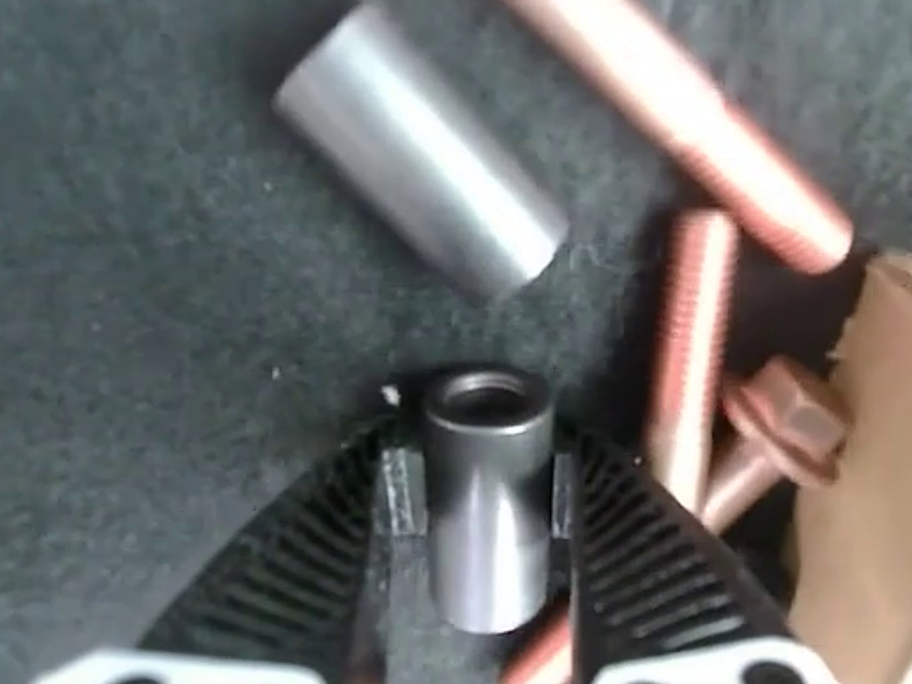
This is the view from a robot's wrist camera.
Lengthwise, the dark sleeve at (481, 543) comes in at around 1.6 inches.
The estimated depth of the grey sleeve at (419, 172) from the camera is 4.1 inches.
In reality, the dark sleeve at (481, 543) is 0.7 inches wide.
